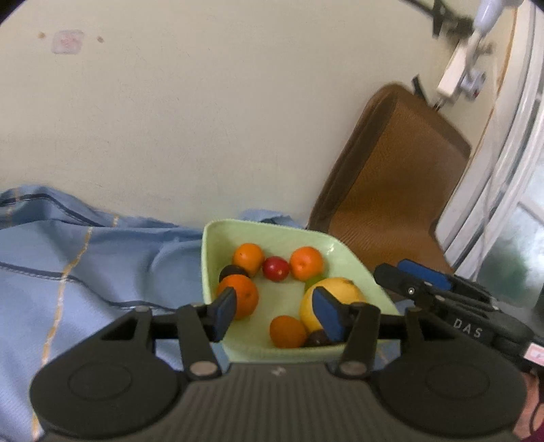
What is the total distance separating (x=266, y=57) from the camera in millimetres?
213

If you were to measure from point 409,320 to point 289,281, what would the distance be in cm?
20.7

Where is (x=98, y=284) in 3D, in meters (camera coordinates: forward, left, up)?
(0.180, 0.160, -0.045)

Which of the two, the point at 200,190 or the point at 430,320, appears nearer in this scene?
the point at 430,320

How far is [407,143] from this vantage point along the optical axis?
0.314 m

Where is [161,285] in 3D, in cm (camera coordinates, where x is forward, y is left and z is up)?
(21.7, 11.0, -4.9)

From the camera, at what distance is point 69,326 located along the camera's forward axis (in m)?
0.136

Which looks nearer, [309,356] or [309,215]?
[309,356]

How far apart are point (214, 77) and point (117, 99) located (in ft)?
0.327

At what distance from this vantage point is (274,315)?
0.791ft

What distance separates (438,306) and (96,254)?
29.7cm

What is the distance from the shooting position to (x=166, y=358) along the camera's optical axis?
0.155 meters

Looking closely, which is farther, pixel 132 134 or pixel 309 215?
pixel 309 215

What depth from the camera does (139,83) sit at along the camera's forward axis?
0.604 feet

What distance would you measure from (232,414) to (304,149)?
0.295 metres

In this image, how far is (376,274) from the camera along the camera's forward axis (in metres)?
0.201

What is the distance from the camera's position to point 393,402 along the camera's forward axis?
0.140ft
